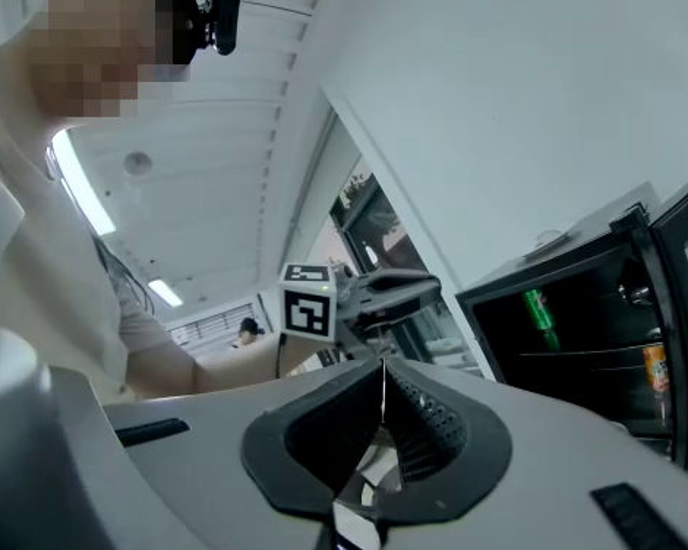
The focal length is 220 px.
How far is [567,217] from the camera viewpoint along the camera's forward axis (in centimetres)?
39.5

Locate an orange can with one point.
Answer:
(659, 372)

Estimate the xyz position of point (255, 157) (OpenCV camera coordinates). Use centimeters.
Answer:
(-88.4, -110.5, 192.2)

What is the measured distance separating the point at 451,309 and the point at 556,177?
0.606 m

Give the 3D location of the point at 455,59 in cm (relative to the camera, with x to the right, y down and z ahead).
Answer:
(34.8, -72.5, 47.5)

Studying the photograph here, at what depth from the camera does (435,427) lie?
0.223 feet

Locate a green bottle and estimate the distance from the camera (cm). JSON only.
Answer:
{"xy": [536, 309], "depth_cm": 35.9}

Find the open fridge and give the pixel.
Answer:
(593, 321)

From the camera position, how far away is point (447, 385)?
77mm

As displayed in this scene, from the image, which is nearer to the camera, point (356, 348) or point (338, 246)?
point (356, 348)

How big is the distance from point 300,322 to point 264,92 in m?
1.887

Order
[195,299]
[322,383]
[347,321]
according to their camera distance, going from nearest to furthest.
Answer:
1. [322,383]
2. [347,321]
3. [195,299]

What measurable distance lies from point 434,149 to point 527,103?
363 mm

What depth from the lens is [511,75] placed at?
365mm

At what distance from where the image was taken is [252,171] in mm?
2083

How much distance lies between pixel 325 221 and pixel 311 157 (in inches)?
23.46

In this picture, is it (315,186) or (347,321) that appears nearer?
(347,321)

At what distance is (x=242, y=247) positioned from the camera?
328.9 centimetres

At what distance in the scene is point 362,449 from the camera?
9.2cm

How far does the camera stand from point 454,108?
1.842 feet
